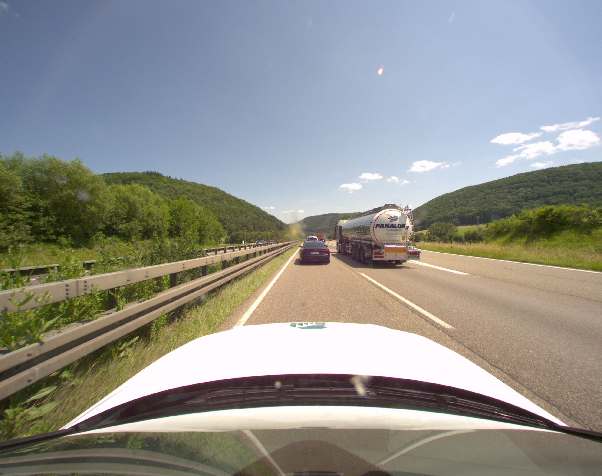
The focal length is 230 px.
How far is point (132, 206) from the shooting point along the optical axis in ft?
127

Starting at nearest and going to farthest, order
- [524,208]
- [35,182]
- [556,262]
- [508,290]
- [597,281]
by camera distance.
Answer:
[508,290] < [597,281] < [556,262] < [35,182] < [524,208]

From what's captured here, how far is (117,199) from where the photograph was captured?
33.7 metres

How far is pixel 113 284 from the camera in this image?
282 cm

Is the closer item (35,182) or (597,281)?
(597,281)

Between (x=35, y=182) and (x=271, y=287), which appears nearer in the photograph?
(x=271, y=287)

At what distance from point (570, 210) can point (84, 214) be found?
180 feet

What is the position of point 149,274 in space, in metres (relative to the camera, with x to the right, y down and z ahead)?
(-2.29, 0.54, 3.46)

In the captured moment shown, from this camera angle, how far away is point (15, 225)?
19682 millimetres

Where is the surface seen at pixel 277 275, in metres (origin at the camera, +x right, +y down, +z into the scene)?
(-0.96, 1.52, 9.35)

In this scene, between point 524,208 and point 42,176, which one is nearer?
point 42,176

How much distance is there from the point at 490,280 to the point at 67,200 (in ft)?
116

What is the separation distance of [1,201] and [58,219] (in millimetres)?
5292

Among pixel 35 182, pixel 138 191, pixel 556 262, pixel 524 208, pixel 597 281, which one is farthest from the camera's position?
pixel 138 191

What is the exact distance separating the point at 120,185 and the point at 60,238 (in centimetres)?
1372

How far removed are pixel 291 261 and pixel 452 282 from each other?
30.8 ft

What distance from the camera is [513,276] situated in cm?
843

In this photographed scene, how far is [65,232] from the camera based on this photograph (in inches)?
1043

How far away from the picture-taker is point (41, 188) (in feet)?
75.3

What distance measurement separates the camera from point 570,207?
25.0 m

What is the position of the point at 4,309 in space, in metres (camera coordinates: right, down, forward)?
(-2.34, 0.56, 1.83)

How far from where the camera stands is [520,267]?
1109 cm

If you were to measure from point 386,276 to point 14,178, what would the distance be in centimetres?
2956
